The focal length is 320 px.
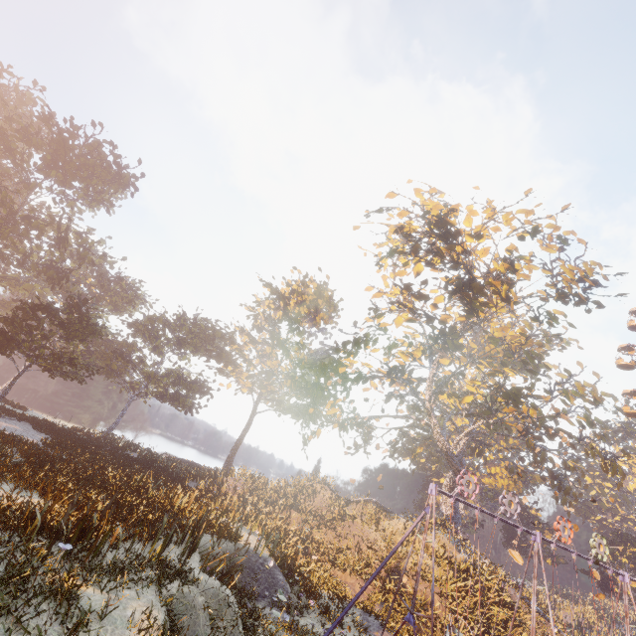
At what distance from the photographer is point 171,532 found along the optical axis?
32.7ft

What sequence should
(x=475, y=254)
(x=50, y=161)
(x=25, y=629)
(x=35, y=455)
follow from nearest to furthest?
(x=25, y=629) → (x=35, y=455) → (x=475, y=254) → (x=50, y=161)

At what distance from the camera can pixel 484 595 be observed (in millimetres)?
19406

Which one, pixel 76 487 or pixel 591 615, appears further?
pixel 591 615

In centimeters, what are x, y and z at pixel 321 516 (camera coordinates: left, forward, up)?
(-27, 2464, -1536)

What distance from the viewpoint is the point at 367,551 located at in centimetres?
2178

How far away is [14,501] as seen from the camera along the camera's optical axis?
8.64 meters

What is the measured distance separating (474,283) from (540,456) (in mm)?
24618

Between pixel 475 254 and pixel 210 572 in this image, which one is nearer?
pixel 210 572

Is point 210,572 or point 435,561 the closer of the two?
point 210,572

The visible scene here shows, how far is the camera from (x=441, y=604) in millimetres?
17891

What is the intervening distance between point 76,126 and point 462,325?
42941 millimetres

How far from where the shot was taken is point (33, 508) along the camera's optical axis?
7.96 meters

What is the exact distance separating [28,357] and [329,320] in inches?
1442

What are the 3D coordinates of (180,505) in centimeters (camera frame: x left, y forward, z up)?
(654, 1511, -890)

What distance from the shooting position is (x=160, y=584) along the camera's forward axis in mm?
7781

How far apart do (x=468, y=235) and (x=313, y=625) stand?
23.8 m

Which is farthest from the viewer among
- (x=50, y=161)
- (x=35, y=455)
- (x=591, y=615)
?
(x=591, y=615)

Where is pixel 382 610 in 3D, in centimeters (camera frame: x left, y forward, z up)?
(-351, 1742, -1603)

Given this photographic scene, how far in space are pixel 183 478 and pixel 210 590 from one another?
1878 centimetres

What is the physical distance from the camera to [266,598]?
12.8 metres

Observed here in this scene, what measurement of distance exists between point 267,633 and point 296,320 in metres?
41.8

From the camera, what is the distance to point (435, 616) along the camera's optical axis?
56.7 ft
